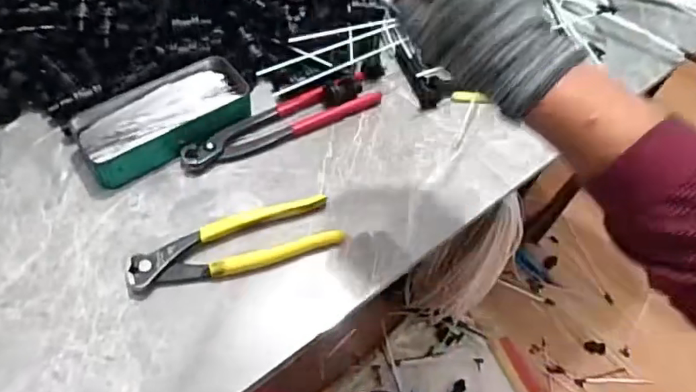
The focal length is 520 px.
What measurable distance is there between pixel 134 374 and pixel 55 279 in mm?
102

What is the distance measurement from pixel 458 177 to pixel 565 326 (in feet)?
3.101

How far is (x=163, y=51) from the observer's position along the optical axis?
47.6cm

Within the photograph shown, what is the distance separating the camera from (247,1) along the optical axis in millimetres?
518

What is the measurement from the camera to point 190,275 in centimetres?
40.0

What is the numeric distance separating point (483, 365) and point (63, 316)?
0.964 meters

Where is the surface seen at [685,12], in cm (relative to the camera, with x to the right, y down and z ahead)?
(40.2, -22.1, 64.4)

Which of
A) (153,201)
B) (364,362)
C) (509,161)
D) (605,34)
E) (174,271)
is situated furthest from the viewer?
(364,362)

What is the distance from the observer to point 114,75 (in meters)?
0.489

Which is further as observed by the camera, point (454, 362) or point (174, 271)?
point (454, 362)

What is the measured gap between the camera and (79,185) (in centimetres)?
44.3

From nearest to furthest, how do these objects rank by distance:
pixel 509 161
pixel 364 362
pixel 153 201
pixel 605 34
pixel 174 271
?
pixel 174 271, pixel 153 201, pixel 509 161, pixel 605 34, pixel 364 362

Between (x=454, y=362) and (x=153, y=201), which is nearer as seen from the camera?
(x=153, y=201)

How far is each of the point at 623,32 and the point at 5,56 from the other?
0.649m

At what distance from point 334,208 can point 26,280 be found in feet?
0.816

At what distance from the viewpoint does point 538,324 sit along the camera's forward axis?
1.264 m

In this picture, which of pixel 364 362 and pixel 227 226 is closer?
pixel 227 226

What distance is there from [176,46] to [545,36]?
13.25 inches

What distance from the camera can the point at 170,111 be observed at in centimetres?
47.3

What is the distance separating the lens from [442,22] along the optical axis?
28.3cm

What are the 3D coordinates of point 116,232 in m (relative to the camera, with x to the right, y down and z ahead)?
(-0.191, 0.030, 0.419)

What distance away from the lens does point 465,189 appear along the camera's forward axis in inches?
18.63

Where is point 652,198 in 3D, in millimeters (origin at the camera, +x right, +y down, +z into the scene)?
(155, 1, 280)
